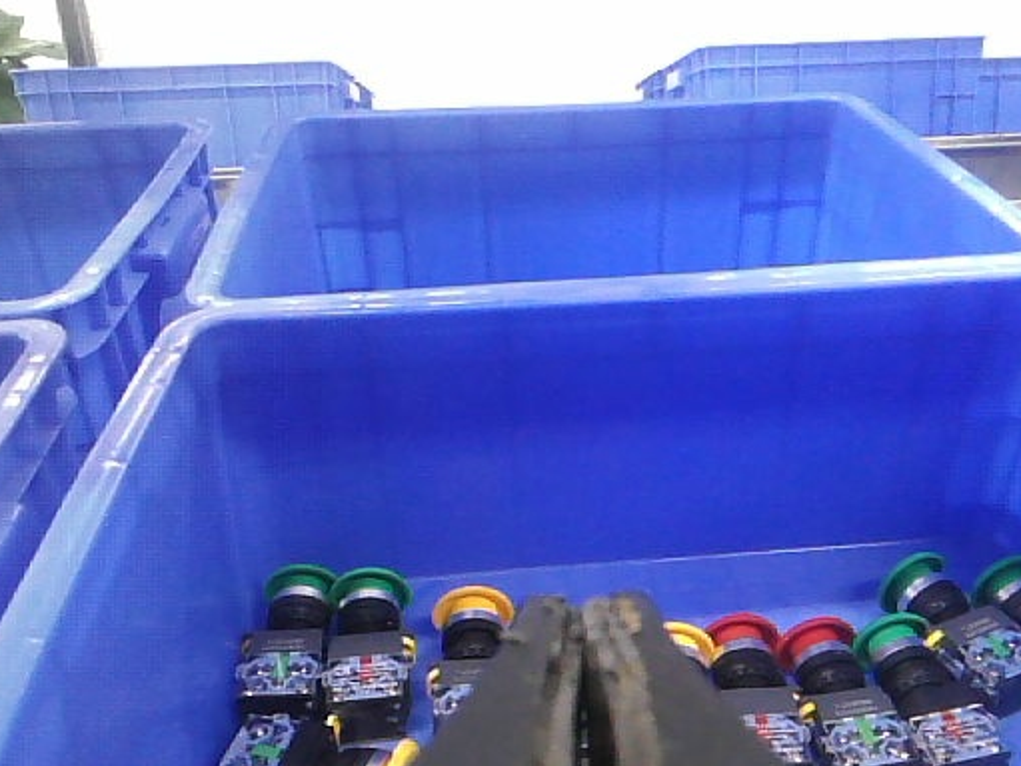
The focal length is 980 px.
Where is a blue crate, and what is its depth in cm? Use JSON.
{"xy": [432, 199], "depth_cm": 69.2}
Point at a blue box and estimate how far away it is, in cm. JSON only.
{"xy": [726, 449], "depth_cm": 48.2}
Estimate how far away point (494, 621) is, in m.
0.445
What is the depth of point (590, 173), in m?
0.699
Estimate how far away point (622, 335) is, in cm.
44.3
